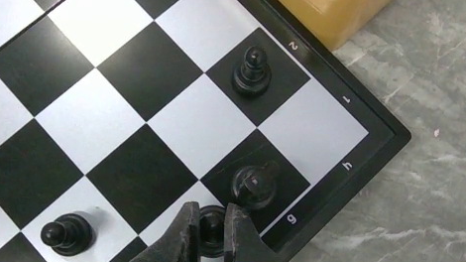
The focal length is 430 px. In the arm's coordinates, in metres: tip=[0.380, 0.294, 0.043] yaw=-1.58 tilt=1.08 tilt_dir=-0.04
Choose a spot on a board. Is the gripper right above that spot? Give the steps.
Board: pixel (105, 17)
Where the gripper would land: (217, 221)
Gap right in the picture ~ -0.048 m
Gap up in the picture ~ 0.085 m
Picture right, in the arm's axes = (cos(yaw), sin(yaw)) = (cos(-1.58), sin(-1.58)) = (-0.009, -1.000)
Picture up, in the arm's axes = (-sin(yaw), cos(yaw)) = (1.000, -0.009)
Move = gap right * picture right + gap up * picture up = -0.048 * (-0.009, -1.000) + 0.085 * (1.000, -0.009) = (0.085, 0.047) m
New position = tip + move = (0.380, 0.294) + (0.085, 0.047) = (0.465, 0.341) m
Distance to move = sqrt(0.085**2 + 0.047**2) = 0.097 m
Lined up (within 0.02 m)? 0.097 >= 0.02, so no
